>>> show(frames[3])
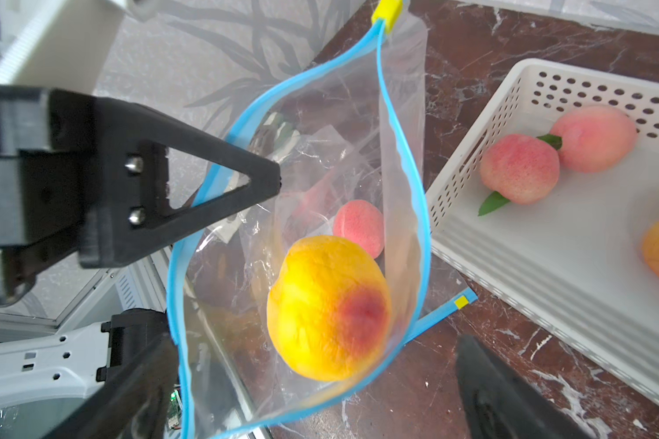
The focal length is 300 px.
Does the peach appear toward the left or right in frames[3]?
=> Right.
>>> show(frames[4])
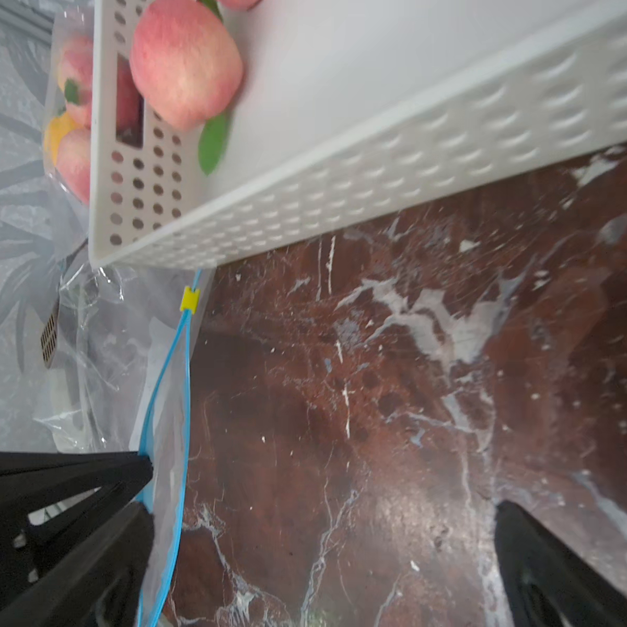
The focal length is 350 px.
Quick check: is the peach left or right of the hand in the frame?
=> Left.
